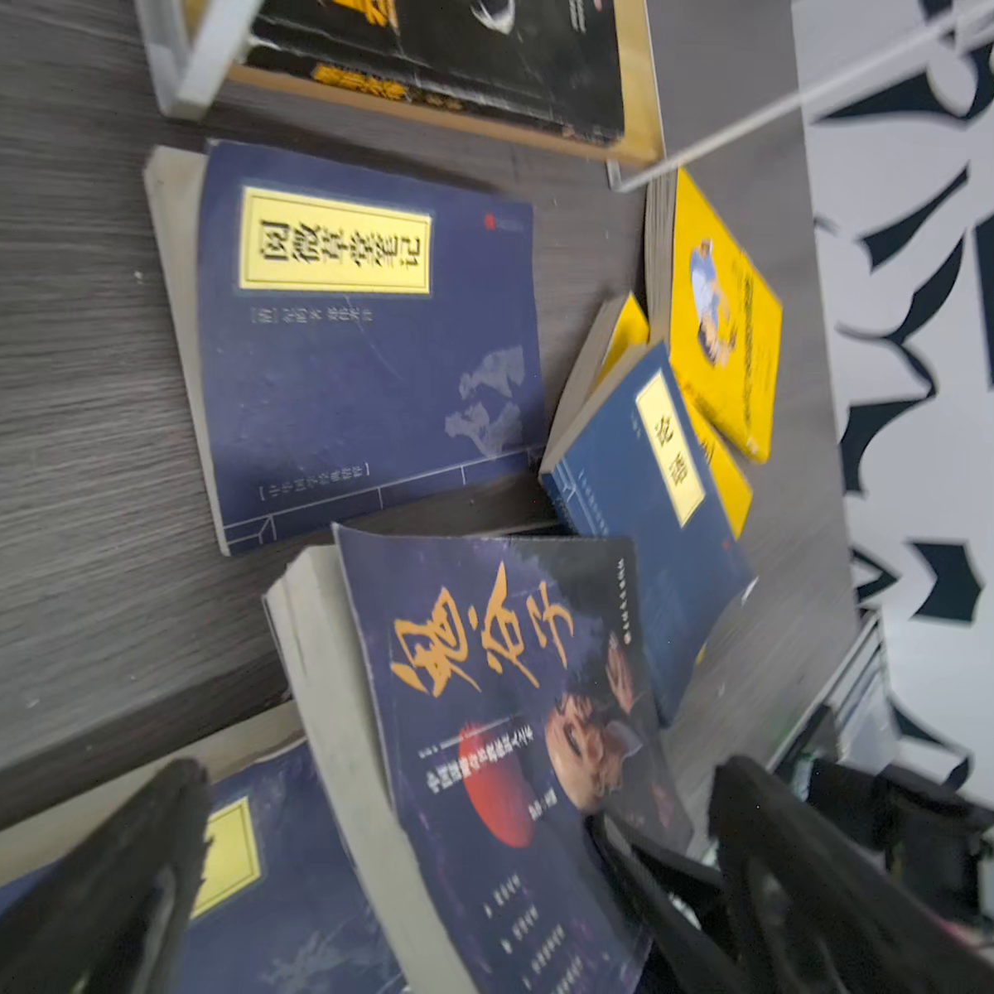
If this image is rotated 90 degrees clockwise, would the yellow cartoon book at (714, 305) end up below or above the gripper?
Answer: Below
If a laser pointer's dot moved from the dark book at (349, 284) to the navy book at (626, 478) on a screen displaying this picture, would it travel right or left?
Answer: Right
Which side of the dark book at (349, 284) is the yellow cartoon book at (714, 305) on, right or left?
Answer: Right
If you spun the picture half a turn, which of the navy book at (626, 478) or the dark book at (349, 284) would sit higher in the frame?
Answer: The navy book
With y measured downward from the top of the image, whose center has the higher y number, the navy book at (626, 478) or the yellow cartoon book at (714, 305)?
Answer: The navy book
